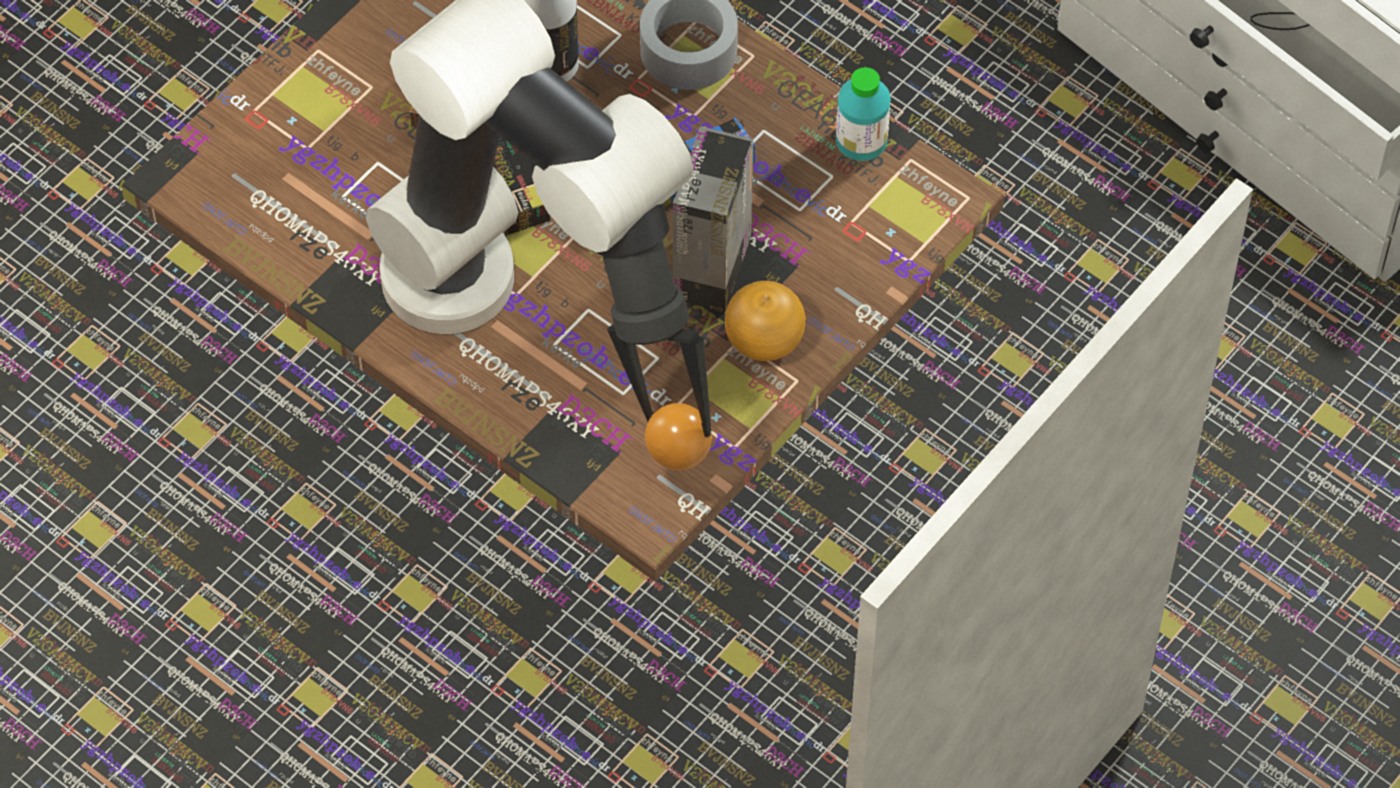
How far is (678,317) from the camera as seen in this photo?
4.06 meters

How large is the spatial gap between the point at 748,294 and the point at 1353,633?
124.2 cm

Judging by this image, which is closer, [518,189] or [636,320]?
[636,320]

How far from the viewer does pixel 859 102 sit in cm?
436.0

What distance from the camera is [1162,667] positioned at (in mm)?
5124

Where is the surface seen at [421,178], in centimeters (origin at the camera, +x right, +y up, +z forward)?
(-27.8, 21.5, 410.9)

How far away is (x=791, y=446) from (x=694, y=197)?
1138 millimetres

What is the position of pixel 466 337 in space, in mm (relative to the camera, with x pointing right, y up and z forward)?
(-245, 59, 4317)

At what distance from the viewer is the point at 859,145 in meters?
4.41

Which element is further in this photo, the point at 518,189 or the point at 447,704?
the point at 447,704

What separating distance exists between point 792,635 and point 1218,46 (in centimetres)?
92.2

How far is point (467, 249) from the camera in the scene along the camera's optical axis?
13.842ft

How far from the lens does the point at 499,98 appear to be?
12.813ft

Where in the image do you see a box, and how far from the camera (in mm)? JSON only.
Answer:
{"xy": [713, 218], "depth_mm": 4187}

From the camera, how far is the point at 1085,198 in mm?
5485

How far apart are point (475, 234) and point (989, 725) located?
80.1 centimetres

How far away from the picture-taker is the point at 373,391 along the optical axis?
5327 millimetres

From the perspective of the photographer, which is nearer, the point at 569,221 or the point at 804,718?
the point at 569,221
